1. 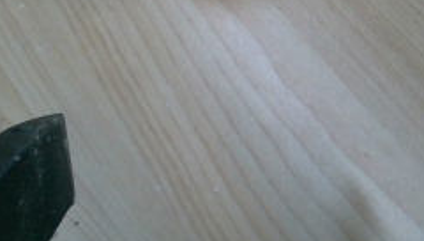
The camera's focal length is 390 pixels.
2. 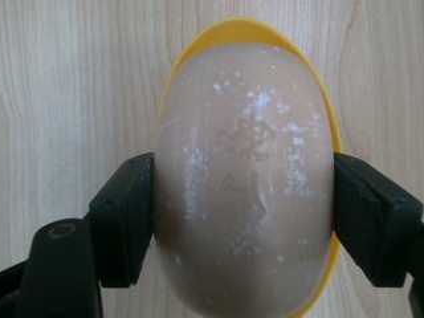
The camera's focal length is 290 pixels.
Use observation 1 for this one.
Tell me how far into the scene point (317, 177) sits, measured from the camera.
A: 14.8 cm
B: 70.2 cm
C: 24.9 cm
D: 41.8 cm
A
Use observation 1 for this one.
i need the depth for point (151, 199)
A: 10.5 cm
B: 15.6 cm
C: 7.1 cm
B
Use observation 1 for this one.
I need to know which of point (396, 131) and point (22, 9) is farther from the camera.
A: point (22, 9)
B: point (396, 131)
A
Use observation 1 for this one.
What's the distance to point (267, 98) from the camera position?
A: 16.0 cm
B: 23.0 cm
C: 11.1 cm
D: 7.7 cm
A
